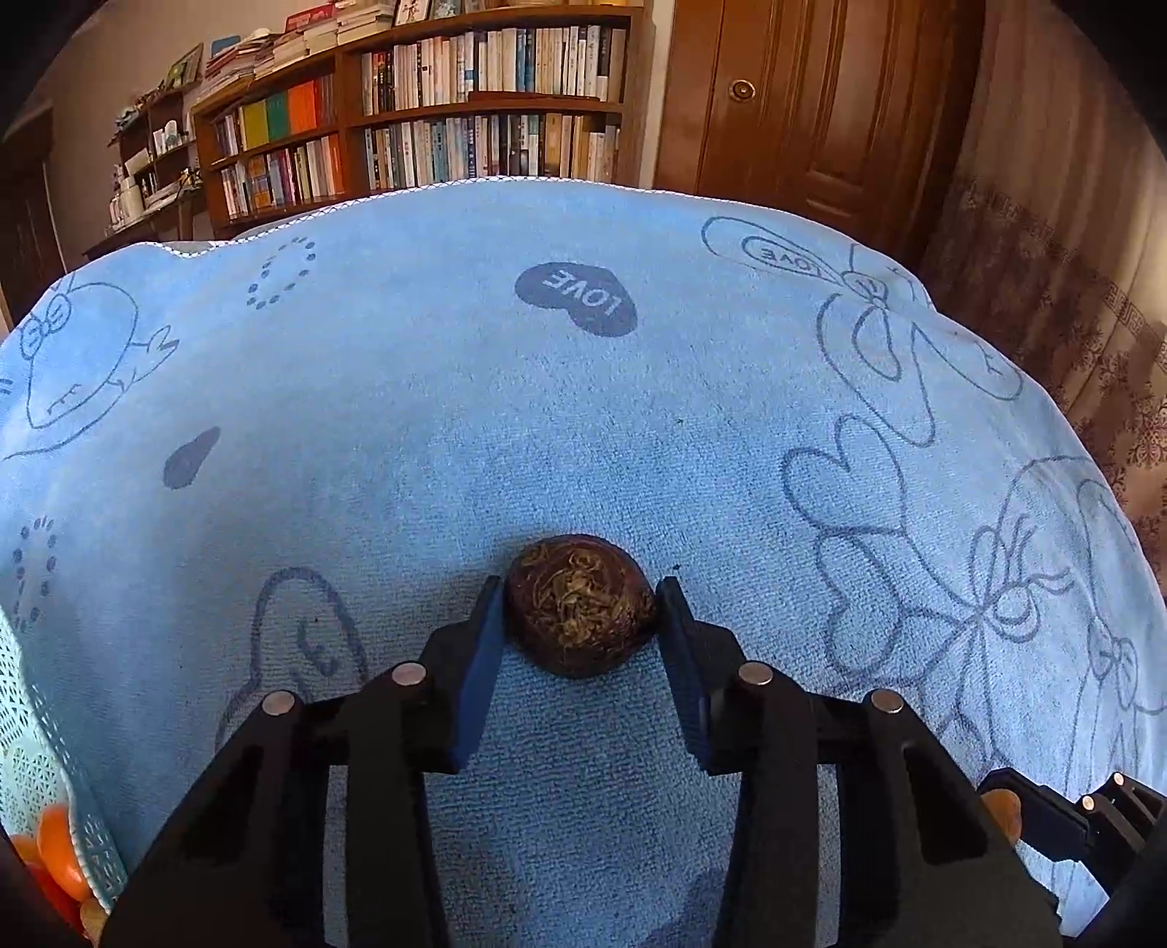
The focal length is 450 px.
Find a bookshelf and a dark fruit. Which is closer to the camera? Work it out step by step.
Bookshelf: pixel (346, 156), depth ≈ 95.5 cm
Dark fruit: pixel (577, 593), depth ≈ 10.9 cm
Comparison: 10.9 < 95.5
Closer to the camera: dark fruit
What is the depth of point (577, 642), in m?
0.106
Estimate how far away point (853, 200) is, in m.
0.917
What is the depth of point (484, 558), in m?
0.133
